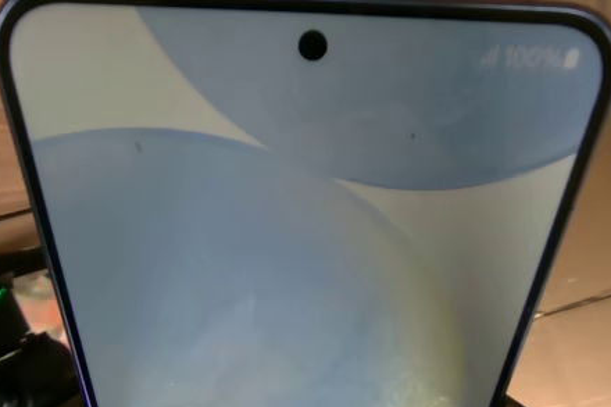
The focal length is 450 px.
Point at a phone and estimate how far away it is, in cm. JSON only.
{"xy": [303, 160], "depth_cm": 6.0}
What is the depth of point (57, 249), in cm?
6.5
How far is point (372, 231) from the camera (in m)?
0.066
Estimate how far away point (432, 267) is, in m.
0.069
